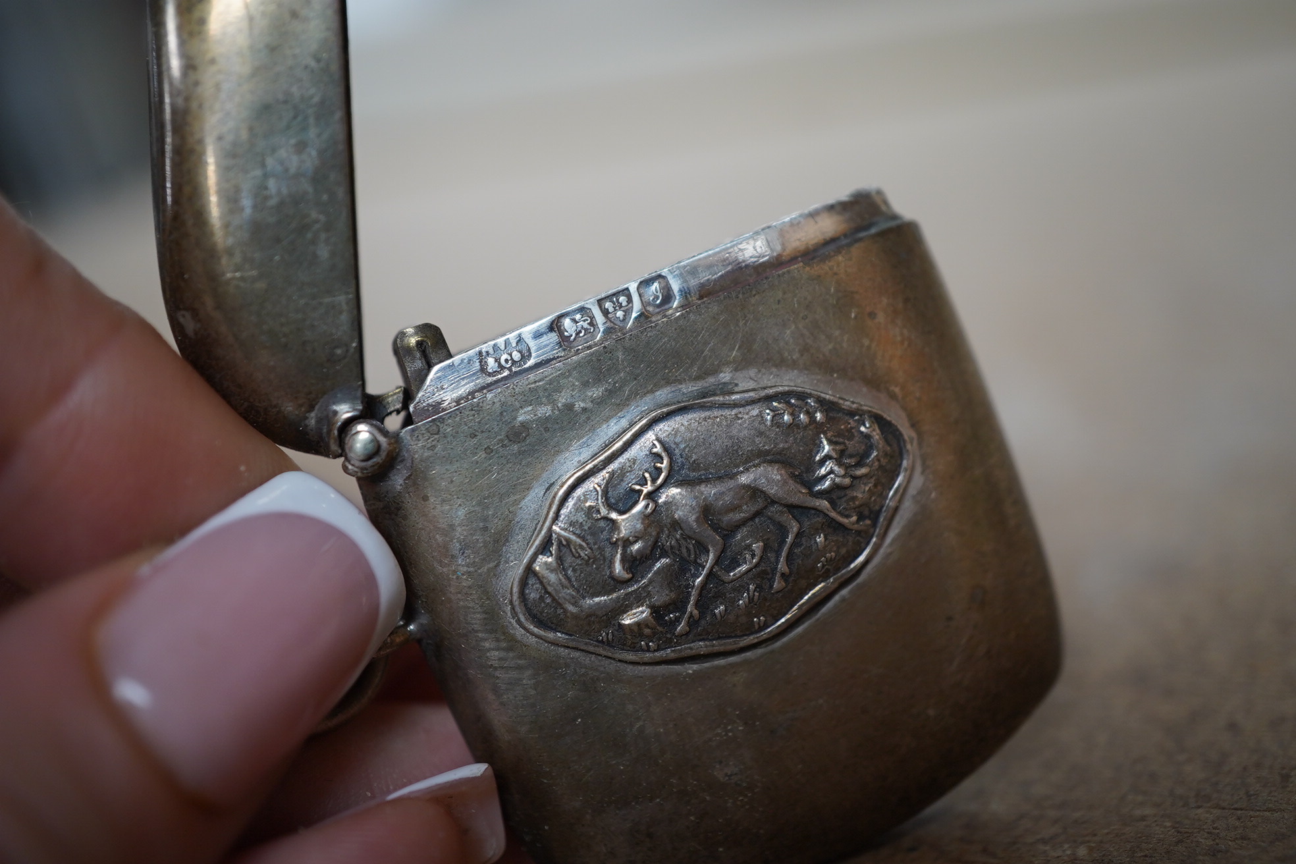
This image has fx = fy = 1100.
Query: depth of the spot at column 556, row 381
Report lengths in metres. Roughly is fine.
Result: 0.06 metres.
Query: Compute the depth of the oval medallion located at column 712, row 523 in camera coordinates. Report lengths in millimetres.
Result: 64 millimetres.
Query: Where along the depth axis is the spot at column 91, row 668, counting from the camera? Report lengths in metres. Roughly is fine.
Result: 0.05 metres.
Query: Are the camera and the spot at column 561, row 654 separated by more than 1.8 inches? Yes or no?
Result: Yes.
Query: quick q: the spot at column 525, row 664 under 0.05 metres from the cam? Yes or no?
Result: No.
